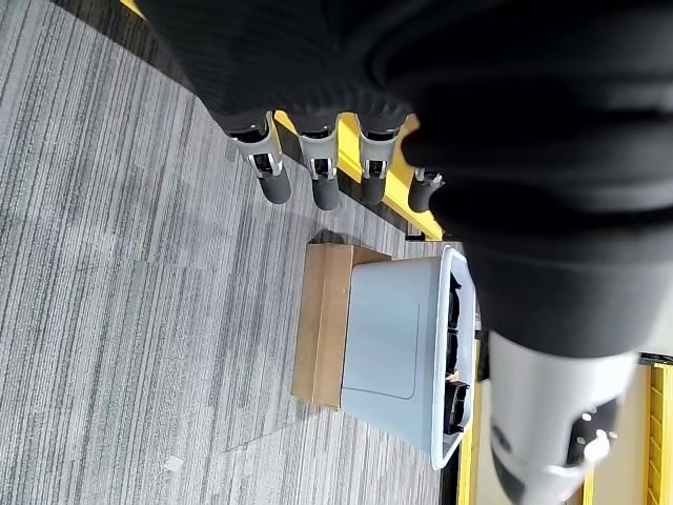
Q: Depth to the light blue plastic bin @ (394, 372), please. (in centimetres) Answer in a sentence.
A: Measured from the camera, the light blue plastic bin @ (394, 372) is 81.3 cm away.
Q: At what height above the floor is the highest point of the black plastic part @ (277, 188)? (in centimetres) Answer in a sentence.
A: The top of the black plastic part @ (277, 188) is 53.8 cm above the floor.
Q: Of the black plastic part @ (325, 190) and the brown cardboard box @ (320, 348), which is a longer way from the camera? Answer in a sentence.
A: Between the black plastic part @ (325, 190) and the brown cardboard box @ (320, 348), the one lying at greater depth is the brown cardboard box.
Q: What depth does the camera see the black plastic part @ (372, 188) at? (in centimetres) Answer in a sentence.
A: Relative to the camera, the black plastic part @ (372, 188) sits at a depth of 18.3 cm.
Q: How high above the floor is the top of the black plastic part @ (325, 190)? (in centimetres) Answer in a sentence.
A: The top of the black plastic part @ (325, 190) is 54.6 cm above the floor.
